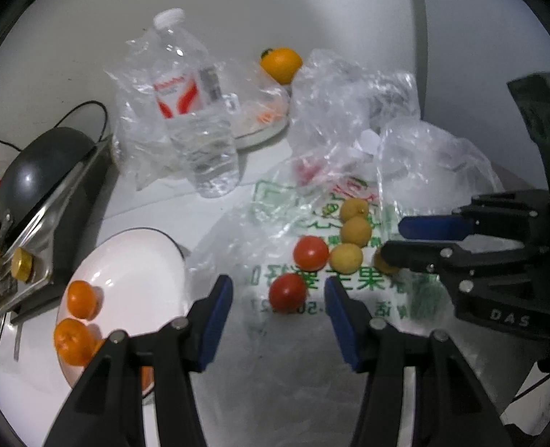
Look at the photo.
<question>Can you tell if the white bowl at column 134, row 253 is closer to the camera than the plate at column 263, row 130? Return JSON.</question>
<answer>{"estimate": true}</answer>
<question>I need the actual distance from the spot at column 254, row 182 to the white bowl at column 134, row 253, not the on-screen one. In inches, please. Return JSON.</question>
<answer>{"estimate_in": 6.4}</answer>
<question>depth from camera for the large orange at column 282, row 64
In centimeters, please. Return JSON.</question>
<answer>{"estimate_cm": 36.9}</answer>
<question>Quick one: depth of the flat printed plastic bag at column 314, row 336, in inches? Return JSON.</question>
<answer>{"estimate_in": 5.3}</answer>
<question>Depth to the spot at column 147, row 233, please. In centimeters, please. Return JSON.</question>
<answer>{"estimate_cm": 18.9}</answer>
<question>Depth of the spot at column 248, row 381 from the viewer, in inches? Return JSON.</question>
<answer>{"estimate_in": 4.6}</answer>
